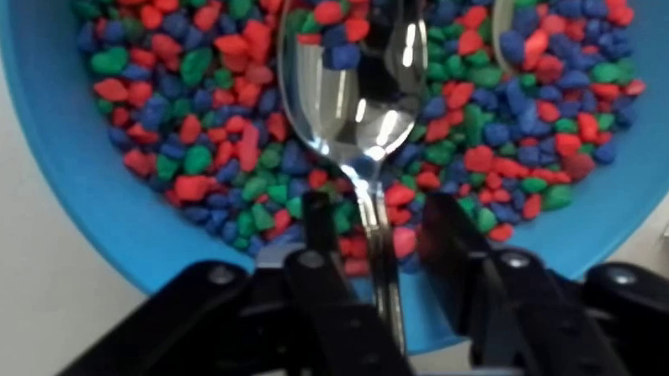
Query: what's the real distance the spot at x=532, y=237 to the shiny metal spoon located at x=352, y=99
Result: ~67 mm
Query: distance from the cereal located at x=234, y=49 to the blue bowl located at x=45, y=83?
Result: ~48 mm
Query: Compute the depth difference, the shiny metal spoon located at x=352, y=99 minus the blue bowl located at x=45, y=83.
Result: ~39 mm
